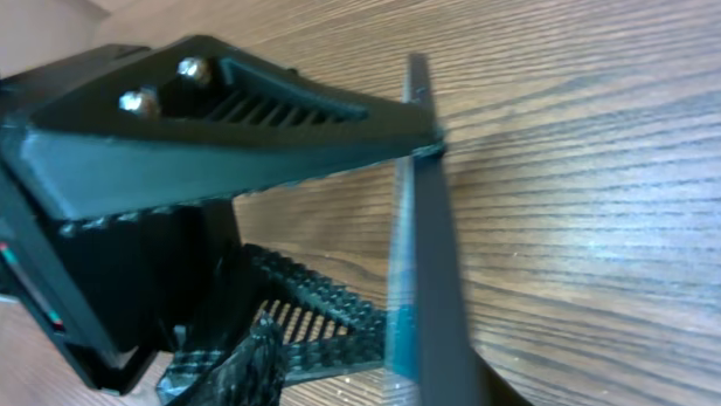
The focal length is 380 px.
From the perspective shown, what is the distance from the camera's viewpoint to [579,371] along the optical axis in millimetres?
188

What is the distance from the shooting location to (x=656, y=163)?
0.621ft

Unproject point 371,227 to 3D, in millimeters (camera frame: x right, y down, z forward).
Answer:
(8, 18, 275)

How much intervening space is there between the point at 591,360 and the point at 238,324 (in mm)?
169

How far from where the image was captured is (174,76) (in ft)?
0.29

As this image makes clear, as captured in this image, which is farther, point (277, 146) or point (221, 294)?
point (221, 294)

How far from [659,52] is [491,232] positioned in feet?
0.42

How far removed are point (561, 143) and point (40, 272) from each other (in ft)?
0.77

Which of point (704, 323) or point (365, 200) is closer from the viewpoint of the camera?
point (704, 323)

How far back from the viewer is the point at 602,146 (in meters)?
0.20

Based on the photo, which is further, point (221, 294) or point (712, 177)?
point (712, 177)

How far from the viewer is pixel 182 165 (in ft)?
0.23

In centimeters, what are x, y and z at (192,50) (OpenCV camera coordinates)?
(-4.4, -4.0, 9.9)

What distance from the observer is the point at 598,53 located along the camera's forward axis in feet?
0.71

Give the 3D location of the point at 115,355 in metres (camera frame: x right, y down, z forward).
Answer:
(-0.071, 0.044, 0.108)

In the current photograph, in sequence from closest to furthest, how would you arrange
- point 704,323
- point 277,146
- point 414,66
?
1. point 277,146
2. point 414,66
3. point 704,323

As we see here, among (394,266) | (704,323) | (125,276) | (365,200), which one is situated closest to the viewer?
(125,276)

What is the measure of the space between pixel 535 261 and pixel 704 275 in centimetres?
7.0

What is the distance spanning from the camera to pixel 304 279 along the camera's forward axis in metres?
0.15

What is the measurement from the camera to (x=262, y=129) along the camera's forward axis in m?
0.08

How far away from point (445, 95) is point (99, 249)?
0.23 meters

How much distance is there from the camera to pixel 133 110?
0.07 meters

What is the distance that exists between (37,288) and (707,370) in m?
0.24
